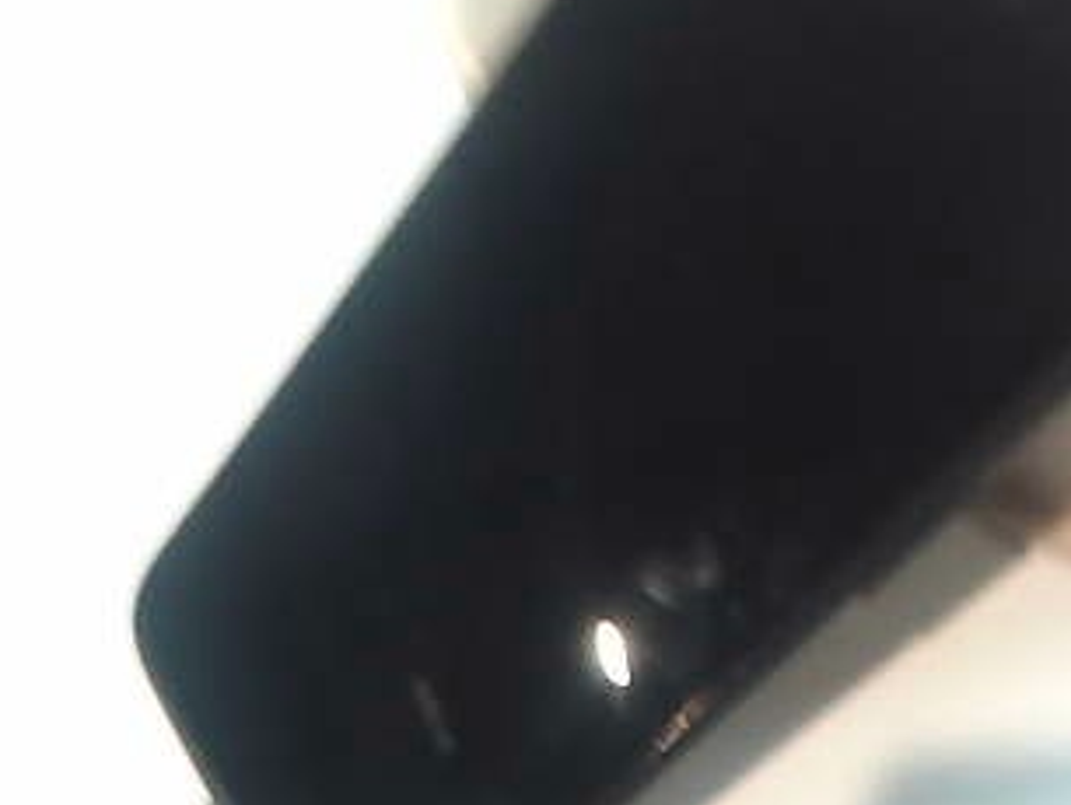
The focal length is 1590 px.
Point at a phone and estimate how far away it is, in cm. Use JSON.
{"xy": [845, 152], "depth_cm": 17.6}
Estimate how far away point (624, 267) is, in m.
0.193
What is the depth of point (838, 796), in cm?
21.5
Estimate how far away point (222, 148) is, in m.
0.304
